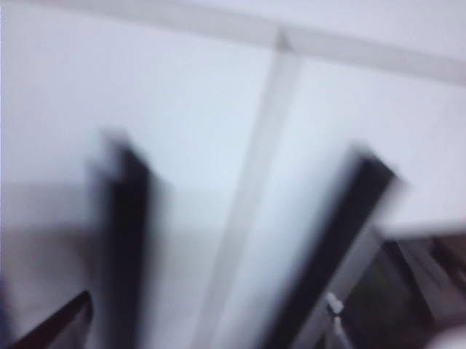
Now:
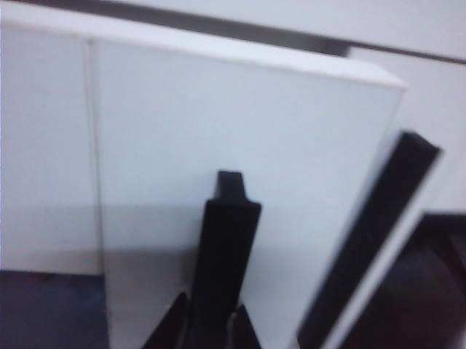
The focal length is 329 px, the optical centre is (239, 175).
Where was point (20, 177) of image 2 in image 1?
out of view
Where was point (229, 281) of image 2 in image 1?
moved
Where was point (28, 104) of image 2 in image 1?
out of view
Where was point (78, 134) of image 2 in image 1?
out of view
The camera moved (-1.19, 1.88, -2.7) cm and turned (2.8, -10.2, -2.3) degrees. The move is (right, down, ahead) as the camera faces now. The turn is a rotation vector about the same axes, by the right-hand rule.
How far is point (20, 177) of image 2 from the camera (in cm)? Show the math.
Match in image 1: out of view, so can't triangulate
Estimated depth ≈ 8.2 cm
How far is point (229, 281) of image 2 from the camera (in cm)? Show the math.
Match in image 1: it moved, so can't triangulate
Estimated depth ≈ 8.4 cm
